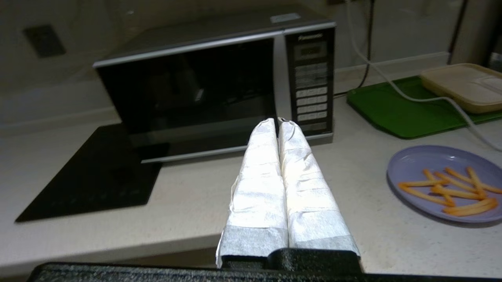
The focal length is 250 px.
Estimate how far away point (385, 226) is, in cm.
42.5
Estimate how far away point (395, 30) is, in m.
0.843
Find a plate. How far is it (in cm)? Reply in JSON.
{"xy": [417, 158], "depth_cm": 52.7}
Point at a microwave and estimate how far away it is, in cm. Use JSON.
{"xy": [208, 75], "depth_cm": 51.3}
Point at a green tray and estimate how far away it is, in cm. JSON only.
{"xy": [410, 120], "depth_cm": 64.9}
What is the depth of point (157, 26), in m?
0.794
